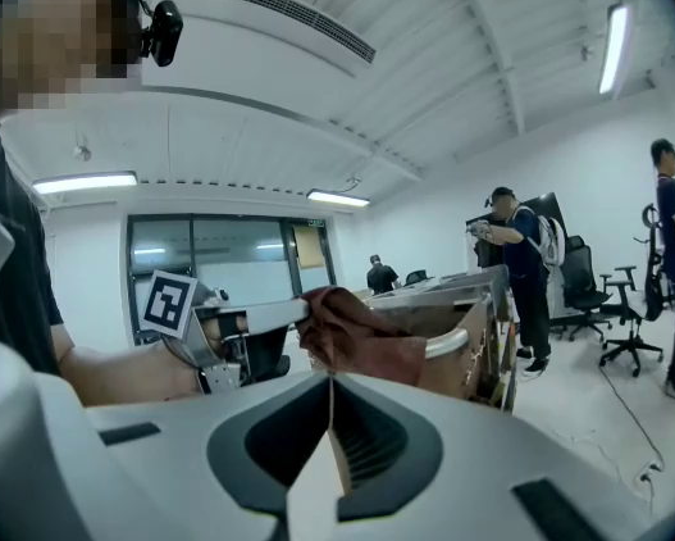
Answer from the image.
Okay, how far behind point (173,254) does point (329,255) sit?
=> Roughly 1.67 metres.
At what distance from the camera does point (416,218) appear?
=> I'd say 3.44 metres.
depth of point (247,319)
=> It's about 0.20 metres away.
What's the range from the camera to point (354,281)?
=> It's about 4.08 metres away.
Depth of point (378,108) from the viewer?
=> Estimated at 1.78 metres.
